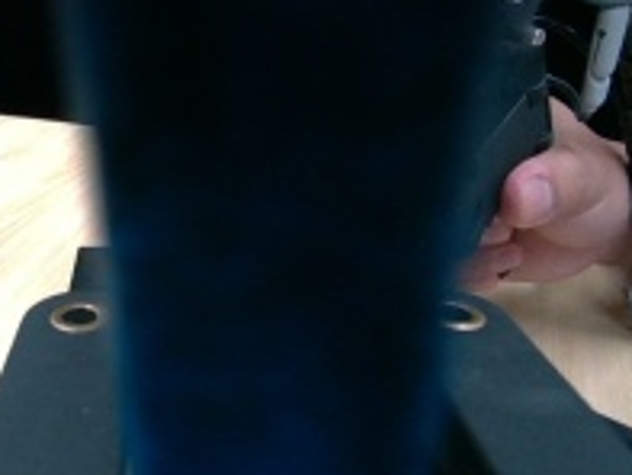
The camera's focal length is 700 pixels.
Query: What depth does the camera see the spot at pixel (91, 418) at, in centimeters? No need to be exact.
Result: 6 centimeters
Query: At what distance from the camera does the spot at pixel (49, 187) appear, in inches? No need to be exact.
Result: 18 inches
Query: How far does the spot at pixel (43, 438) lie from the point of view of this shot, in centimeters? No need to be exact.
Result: 6 centimeters
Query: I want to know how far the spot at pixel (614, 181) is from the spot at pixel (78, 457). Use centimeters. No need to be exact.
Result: 28 centimeters
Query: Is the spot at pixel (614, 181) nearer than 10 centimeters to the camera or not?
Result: No
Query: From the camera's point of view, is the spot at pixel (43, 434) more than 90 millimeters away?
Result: No
